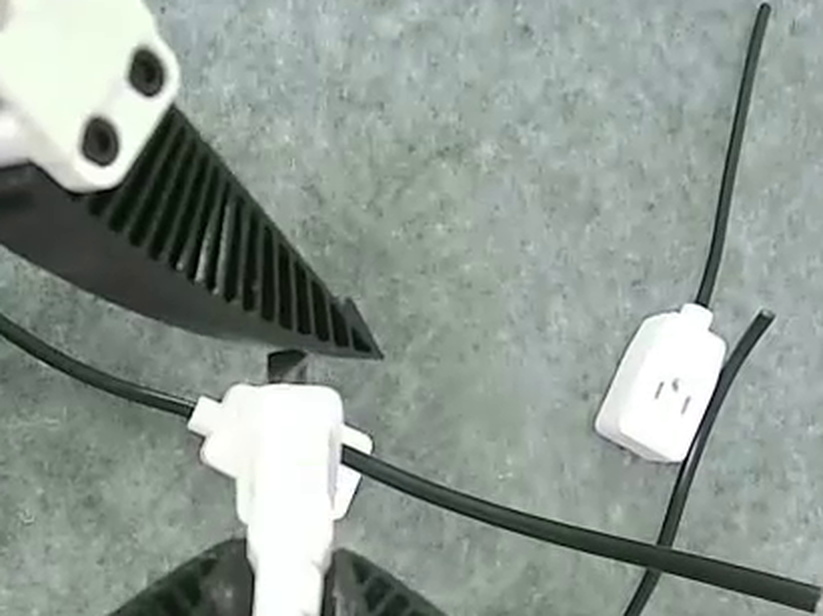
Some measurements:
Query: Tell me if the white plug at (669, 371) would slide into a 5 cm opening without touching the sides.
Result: yes
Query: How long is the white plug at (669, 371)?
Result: approximately 5.8 cm
